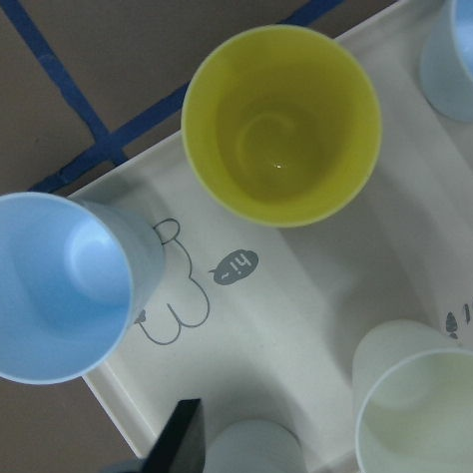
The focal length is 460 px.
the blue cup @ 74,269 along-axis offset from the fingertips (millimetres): 99
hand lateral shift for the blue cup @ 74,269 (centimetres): 14 left
